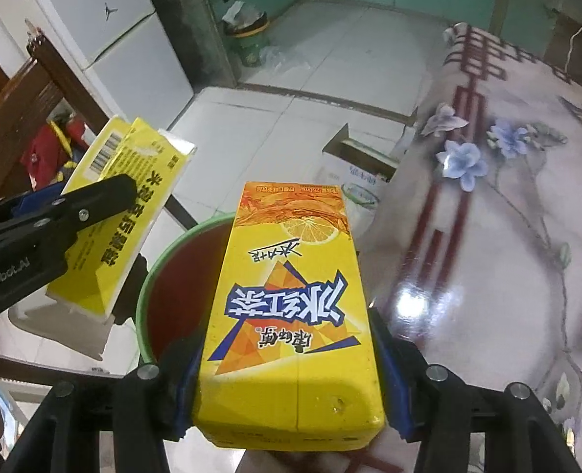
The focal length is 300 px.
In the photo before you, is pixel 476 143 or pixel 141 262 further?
pixel 141 262

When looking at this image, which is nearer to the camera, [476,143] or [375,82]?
[476,143]

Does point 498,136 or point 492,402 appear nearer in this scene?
point 492,402

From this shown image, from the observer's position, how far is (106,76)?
100.0cm

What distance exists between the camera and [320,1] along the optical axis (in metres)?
2.00

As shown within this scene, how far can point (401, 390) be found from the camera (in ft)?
0.23

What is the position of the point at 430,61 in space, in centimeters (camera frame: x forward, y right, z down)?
(145.0, 83.4, -105.3)

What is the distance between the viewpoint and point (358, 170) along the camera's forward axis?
0.96 m

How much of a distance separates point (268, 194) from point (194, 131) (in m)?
1.46

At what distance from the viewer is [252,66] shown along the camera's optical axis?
160.4 cm

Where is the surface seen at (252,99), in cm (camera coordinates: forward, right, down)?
(147.0, -20.4, -72.6)

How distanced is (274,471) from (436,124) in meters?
0.38

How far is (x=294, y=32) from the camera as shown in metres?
1.76

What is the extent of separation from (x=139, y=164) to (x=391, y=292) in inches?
7.93

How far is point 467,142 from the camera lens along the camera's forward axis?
280 millimetres

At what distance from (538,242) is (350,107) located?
127.2 centimetres

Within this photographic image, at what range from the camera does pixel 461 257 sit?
0.23 metres

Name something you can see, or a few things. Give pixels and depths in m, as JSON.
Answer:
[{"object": "yellow-orange iced tea box", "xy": [291, 317], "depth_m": 0.099}, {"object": "patterned table", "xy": [511, 214], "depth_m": 0.239}, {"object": "bin", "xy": [174, 288], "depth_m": 0.394}]
